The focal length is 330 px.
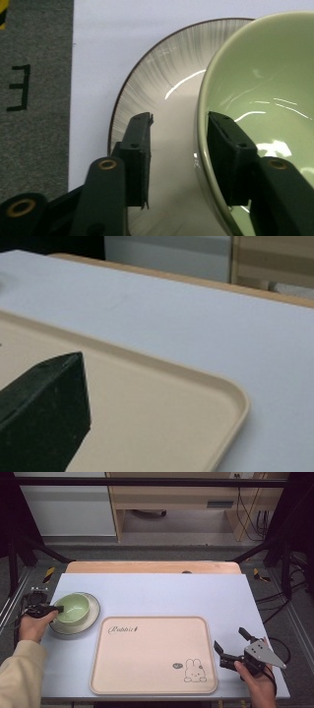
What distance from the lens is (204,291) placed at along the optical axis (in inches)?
18.44

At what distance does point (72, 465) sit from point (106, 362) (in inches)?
4.56

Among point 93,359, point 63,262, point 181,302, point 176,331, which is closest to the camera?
point 93,359

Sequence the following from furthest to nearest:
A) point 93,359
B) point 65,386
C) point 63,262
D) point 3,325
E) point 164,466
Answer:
1. point 63,262
2. point 3,325
3. point 93,359
4. point 164,466
5. point 65,386

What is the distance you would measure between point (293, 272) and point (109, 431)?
128.6 centimetres

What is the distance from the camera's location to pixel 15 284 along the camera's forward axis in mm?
519

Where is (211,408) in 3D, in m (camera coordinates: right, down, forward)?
(0.041, 0.039, 0.240)

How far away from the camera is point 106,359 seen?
0.310 metres

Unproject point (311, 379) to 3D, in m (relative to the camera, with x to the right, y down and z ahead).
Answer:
(0.131, 0.022, 0.266)

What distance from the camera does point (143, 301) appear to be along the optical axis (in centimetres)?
44.3

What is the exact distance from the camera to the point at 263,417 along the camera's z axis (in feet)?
0.754

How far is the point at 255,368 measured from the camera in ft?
0.945

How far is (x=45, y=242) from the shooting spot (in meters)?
1.137

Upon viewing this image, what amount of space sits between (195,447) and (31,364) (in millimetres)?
173

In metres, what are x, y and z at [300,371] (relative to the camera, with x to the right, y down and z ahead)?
(0.127, 0.016, 0.278)

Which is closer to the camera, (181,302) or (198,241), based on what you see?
(181,302)

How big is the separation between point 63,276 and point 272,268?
1047mm

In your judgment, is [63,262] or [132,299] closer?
[132,299]

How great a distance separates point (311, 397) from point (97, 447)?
0.160 meters

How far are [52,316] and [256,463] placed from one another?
29.8cm

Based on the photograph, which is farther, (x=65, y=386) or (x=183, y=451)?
(x=183, y=451)

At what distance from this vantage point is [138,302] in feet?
1.442

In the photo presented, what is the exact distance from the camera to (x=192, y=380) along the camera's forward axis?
267mm
